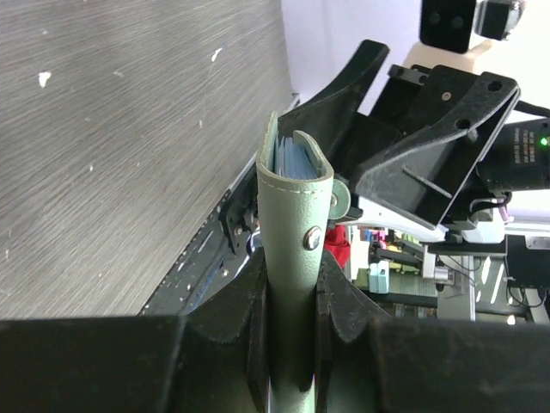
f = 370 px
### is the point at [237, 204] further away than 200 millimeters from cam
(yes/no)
yes

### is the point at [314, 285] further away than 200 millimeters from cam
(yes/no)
no

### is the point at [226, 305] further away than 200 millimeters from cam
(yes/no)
no

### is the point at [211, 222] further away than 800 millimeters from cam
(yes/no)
no

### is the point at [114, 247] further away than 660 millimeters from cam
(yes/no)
no

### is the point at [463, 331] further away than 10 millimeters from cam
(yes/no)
yes

